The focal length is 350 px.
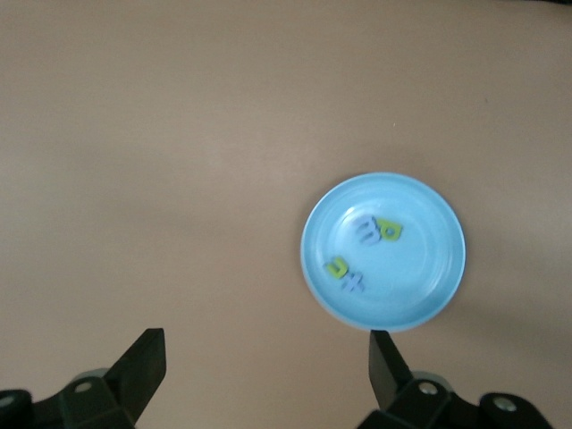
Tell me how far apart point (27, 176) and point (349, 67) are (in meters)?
0.56

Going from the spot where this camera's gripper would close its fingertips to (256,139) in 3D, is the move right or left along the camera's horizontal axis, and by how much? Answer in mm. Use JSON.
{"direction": "left", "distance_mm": 36}

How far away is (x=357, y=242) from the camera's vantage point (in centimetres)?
45.6

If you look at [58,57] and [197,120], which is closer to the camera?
[197,120]

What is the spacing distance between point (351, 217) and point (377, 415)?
376 mm

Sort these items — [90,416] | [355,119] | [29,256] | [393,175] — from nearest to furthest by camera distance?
[90,416], [393,175], [355,119], [29,256]

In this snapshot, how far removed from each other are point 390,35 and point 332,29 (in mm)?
74

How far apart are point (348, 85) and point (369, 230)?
19.2 cm

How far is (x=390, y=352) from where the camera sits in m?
0.13

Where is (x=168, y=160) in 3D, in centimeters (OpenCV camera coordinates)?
(-18.2, -8.7, 52.2)

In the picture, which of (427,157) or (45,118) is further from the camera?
(45,118)

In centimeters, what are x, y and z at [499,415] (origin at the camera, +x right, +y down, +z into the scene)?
(5.6, 5.2, 9.1)

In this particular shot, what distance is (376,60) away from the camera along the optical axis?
0.44 m

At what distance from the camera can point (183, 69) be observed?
1.665 feet

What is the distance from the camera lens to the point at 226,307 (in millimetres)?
513

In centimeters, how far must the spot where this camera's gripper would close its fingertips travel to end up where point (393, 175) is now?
31.3

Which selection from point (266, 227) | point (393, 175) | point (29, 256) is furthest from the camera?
point (29, 256)

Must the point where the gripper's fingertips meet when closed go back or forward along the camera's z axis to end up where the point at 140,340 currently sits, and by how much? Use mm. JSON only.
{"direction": "back", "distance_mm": 29}

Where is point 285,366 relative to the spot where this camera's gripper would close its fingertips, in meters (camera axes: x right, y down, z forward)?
(0.006, 0.151, 0.332)

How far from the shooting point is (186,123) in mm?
511

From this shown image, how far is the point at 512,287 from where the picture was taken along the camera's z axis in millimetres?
420

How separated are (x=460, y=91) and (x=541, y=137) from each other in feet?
0.35

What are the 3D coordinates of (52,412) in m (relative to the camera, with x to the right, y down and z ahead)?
(-0.069, 0.056, 0.100)

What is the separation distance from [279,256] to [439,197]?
0.728ft

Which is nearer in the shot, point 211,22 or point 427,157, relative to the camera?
point 427,157

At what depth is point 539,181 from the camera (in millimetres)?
407

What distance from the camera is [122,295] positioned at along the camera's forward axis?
55.5 cm
